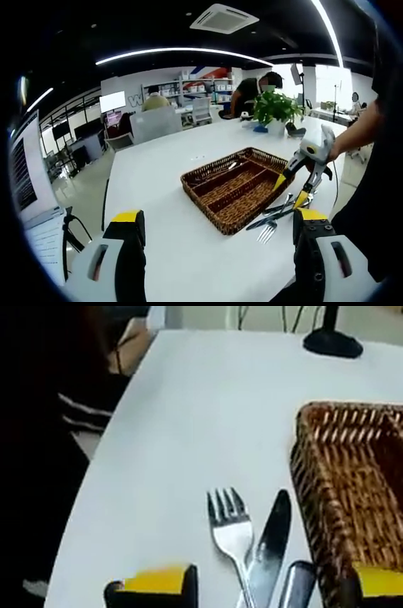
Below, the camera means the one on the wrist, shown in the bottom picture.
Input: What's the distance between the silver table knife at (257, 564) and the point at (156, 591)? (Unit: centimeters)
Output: 10.4 centimeters
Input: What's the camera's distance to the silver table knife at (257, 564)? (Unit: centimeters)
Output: 18.6 centimeters
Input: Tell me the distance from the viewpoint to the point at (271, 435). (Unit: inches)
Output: 11.2 inches
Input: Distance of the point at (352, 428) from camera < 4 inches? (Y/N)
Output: N
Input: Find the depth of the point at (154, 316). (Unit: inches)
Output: 32.4 inches
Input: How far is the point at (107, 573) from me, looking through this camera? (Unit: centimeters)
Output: 18.6 centimeters
